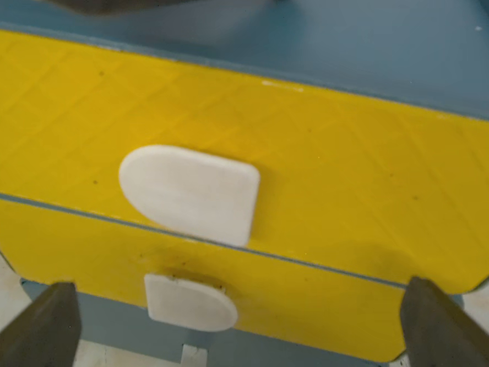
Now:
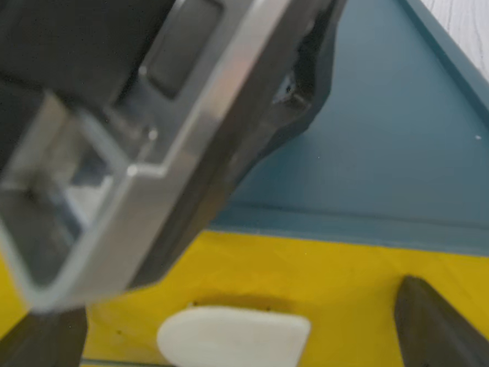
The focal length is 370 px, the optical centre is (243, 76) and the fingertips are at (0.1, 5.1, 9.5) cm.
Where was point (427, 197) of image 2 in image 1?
[405, 66]
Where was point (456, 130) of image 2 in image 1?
[457, 21]
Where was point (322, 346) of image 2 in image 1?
[285, 220]
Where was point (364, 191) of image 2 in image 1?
[340, 54]
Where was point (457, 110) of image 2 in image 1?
[463, 4]
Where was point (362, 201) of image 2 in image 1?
[336, 61]
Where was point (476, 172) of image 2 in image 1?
[464, 54]
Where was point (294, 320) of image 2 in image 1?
[242, 167]
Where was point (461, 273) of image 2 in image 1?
[424, 145]
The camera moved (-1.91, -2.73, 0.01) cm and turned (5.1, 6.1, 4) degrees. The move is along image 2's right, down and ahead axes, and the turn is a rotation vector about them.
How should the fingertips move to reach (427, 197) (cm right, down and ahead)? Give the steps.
Match in image 1: (405, 66)
Lens distortion: small, but non-square pixels can throw off triangulation
Depth by eye ~ 10.0 cm
Right of the camera ~ 5.0 cm
Down from the camera ~ 3.0 cm
From the fingertips = (right, down, depth) - fingertips = (5.0, 3.0, 10.0) - (0.1, 5.1, 9.5) = (4.9, -2.1, 0.5) cm
Between the fingers? maybe
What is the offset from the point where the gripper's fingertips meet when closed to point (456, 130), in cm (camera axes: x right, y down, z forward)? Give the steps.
Match in image 1: (457, 21)
Lens distortion: small, but non-square pixels can throw off triangulation
Depth by eye ~ 12.4 cm
Right of the camera = (x - centre x) * depth / focal length = (456 - 243) * 12.4 / 370 = 7.1 cm
Down from the camera = (y - centre y) * depth / focal length = (130 - 76) * 12.4 / 370 = 1.8 cm
From the fingertips = (right, down, depth) - fingertips = (7.1, 1.8, 12.4) - (0.1, 5.1, 9.5) = (7.0, -3.3, 2.9) cm
Between the fingers? no
